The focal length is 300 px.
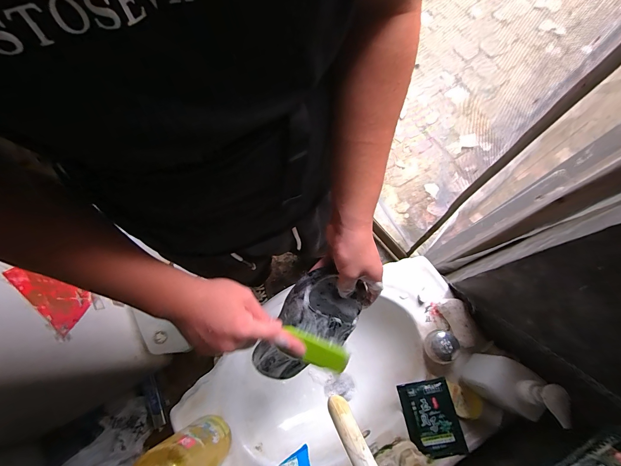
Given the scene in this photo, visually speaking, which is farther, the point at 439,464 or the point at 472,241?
the point at 472,241

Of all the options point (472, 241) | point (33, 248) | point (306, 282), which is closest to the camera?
point (33, 248)

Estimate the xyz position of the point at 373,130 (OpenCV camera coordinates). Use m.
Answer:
(0.075, -0.123, 0.365)

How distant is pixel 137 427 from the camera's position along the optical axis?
1154 mm

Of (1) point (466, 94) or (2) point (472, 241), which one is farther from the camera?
(1) point (466, 94)

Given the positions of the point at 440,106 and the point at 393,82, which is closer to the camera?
the point at 393,82

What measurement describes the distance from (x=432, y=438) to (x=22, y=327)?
85.3cm

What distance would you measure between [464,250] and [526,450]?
41.2 cm

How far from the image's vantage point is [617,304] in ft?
1.025

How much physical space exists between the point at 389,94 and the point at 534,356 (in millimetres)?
435

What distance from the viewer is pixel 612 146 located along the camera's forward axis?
1.214 ft

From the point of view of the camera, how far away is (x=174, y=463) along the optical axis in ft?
1.231

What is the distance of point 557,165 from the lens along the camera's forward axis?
1.525 feet

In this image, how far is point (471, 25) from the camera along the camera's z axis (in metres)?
1.746

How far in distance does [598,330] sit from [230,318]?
0.432m

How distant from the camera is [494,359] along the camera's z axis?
1.588ft

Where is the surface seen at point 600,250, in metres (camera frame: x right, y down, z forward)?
(0.289, 0.017, 0.302)

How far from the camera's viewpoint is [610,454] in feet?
0.847

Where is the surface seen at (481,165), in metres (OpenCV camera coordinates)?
(0.855, -0.336, 1.525)

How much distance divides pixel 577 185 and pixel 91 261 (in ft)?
2.145

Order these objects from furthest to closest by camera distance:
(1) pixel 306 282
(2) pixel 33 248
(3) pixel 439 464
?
1. (3) pixel 439 464
2. (1) pixel 306 282
3. (2) pixel 33 248

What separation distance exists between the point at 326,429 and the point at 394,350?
0.212 meters

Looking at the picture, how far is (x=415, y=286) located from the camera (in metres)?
0.620
